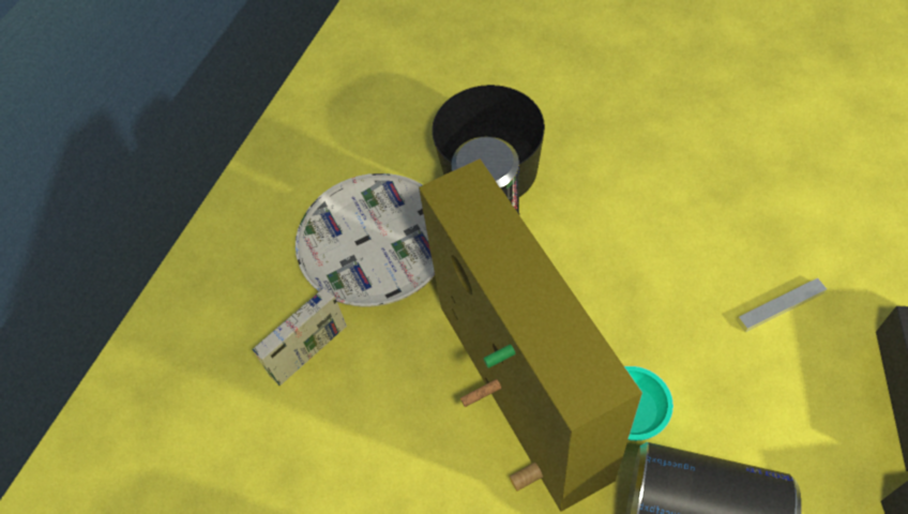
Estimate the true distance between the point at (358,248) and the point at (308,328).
11.1 cm
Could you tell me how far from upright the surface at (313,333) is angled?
0°
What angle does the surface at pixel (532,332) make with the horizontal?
0°
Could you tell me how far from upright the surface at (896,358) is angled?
0°
